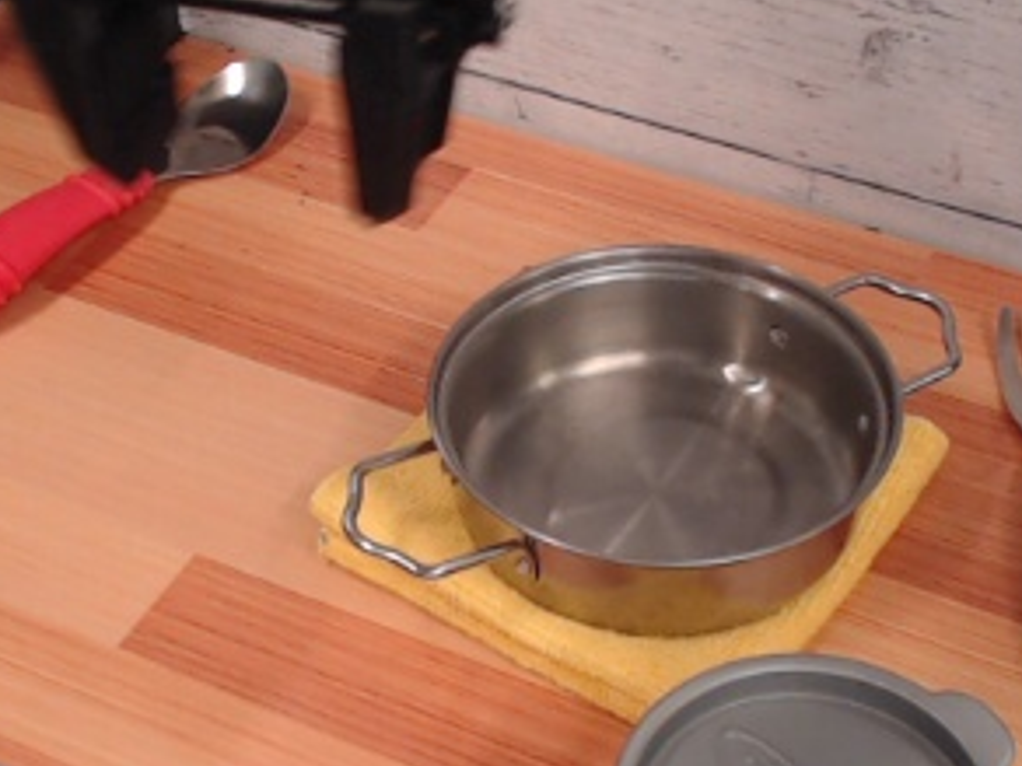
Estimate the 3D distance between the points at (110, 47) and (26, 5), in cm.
1.8
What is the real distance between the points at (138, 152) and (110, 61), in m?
0.023
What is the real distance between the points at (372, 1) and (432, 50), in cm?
1.5
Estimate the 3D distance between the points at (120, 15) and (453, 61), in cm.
6.4
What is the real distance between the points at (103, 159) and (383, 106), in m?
0.064
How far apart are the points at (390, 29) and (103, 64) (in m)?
0.063
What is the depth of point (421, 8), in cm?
35.7
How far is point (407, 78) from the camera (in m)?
0.364
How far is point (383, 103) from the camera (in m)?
0.370
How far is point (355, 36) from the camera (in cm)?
36.1
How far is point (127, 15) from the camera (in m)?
0.398
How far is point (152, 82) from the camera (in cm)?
41.0
